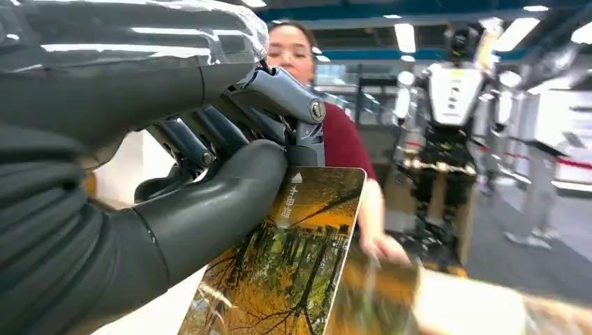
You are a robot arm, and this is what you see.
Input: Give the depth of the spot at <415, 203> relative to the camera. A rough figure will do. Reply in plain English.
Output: The depth is 7 feet.
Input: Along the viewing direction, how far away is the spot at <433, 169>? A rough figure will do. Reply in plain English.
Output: Somewhere near 6 feet.
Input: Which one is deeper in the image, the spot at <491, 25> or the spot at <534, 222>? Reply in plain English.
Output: The more distant is the spot at <534, 222>.
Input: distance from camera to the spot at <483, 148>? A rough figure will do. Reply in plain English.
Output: 6 feet or so.
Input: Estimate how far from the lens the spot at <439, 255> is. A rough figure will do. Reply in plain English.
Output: It's about 6 feet away.
